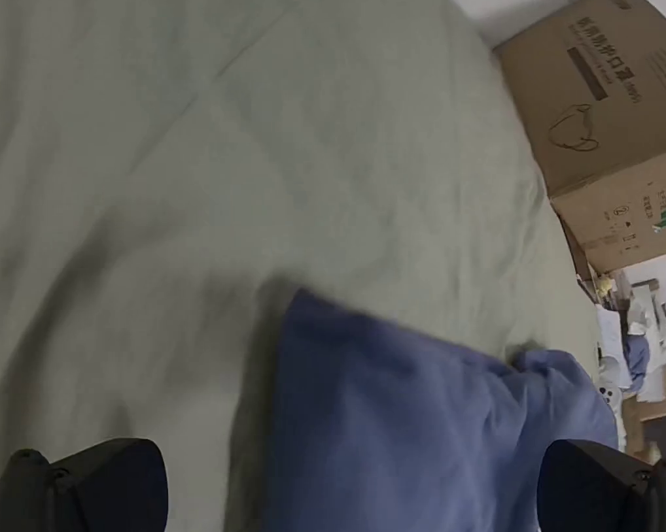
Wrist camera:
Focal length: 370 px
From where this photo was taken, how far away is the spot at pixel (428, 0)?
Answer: 58.6 cm.
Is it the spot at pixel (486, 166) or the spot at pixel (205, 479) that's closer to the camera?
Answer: The spot at pixel (205, 479).
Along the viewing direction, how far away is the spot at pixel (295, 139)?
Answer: 20.5 cm.
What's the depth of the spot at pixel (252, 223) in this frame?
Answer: 16.7 cm.
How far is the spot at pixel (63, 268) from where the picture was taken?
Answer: 10.6 cm.
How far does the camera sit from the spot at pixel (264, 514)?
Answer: 12.7 cm.
